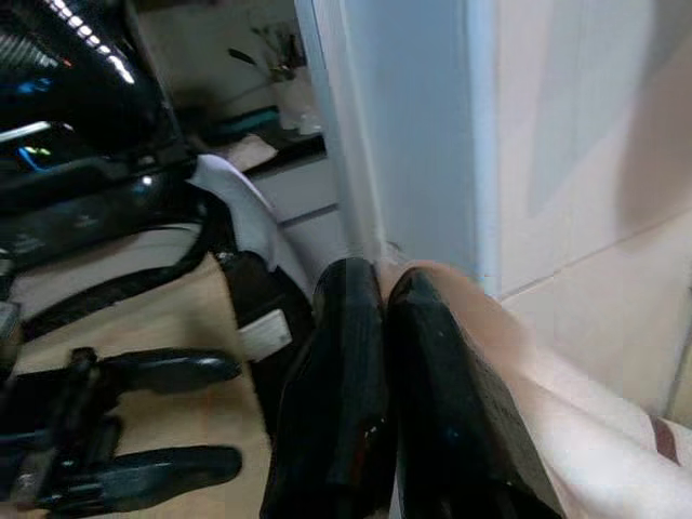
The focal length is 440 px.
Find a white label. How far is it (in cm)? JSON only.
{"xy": [265, 335], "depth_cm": 48.3}
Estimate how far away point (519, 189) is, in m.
0.250
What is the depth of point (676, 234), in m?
0.325
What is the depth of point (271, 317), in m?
0.482
